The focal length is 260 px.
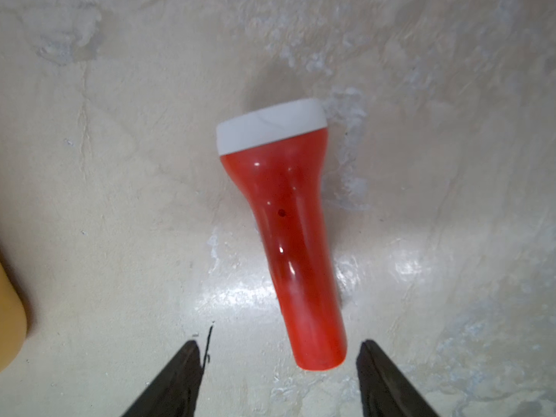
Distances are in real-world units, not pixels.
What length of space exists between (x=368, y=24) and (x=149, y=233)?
16.2 centimetres

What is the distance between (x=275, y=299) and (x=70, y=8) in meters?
0.191

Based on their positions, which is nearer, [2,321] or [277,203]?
[277,203]

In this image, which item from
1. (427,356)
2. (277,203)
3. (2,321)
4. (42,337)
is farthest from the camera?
(42,337)

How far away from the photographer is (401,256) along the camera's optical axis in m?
0.143

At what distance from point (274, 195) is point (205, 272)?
87 mm

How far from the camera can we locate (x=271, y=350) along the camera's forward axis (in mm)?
170

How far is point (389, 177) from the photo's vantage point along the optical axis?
0.443 ft

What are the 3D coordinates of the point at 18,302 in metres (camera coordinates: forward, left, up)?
(0.185, 0.186, -0.063)

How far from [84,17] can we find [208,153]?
94 mm

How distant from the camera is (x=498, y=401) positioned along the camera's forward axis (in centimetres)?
15.3

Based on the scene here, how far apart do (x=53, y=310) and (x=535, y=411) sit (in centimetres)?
32.6

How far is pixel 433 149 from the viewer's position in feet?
0.423

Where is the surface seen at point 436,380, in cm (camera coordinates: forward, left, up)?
(15.6, -9.7, -9.8)

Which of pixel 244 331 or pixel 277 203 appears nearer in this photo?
pixel 277 203

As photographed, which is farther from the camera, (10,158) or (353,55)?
(10,158)

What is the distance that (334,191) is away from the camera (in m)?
0.141

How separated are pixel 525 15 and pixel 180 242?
0.662 ft

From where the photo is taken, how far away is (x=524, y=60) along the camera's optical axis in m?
0.116

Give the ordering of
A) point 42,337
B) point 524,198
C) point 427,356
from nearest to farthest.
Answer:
point 524,198 → point 427,356 → point 42,337

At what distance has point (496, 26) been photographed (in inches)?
4.51

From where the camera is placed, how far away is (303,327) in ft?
0.405

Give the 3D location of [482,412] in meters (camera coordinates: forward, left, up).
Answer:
(0.156, -0.126, -0.118)
